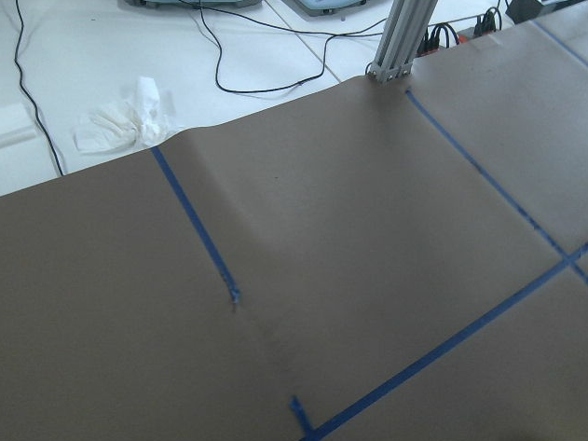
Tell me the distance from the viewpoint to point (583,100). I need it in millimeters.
704 millimeters
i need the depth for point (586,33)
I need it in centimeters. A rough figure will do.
80 centimeters
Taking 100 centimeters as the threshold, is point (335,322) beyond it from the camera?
no
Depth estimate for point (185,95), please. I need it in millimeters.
784 millimeters
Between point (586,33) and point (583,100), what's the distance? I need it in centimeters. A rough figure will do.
20 centimeters
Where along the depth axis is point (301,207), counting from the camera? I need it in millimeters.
552 millimeters
